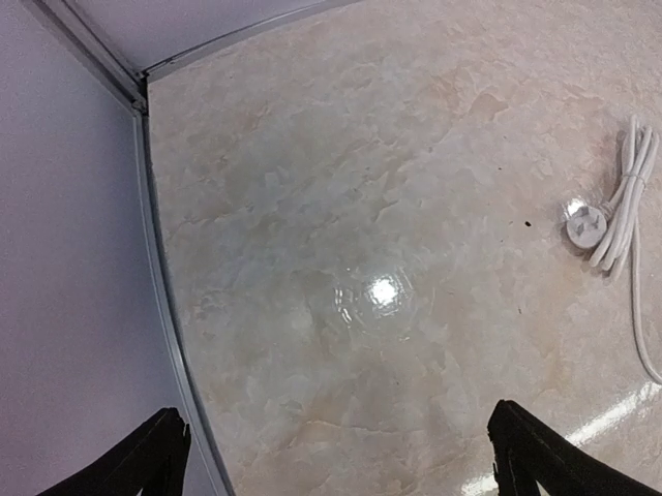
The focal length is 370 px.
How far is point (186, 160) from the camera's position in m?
0.337

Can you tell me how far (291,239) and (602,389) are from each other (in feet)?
0.985

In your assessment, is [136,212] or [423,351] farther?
[136,212]

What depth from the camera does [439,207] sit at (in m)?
0.292

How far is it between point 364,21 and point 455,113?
156 mm

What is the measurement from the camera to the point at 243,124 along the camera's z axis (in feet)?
1.106

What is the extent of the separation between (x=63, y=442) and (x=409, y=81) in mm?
405

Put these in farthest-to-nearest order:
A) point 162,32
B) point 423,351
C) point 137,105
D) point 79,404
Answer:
point 137,105 > point 162,32 > point 423,351 > point 79,404

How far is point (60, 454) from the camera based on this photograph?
0.151 metres

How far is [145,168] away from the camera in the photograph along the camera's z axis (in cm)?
36.6

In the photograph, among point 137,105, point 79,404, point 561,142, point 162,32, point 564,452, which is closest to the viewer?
point 564,452

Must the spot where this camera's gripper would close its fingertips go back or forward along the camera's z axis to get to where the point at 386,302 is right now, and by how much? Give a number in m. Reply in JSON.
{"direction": "forward", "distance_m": 0.185}

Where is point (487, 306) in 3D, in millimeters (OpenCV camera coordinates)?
(122, 45, 268)

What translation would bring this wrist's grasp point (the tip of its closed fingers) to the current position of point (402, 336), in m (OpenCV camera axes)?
(0.053, 0.016, 0.177)

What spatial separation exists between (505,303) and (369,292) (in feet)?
0.360

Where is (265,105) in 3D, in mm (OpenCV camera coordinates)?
(-66, -141, 339)

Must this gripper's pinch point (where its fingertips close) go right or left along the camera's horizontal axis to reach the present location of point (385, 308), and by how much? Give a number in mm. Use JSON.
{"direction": "right", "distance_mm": 40}

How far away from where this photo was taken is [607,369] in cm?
23.8

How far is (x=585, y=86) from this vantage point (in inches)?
11.88

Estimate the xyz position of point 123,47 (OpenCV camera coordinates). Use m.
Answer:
(-0.251, -0.243, 0.344)

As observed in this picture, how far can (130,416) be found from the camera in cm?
22.8

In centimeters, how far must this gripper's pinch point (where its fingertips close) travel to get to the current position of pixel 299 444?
19.9

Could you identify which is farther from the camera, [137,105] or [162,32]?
[137,105]

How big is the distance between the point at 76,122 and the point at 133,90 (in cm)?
12.7

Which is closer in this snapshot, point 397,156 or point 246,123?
point 397,156

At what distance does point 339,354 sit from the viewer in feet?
0.900

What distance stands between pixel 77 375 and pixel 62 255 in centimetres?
9.1
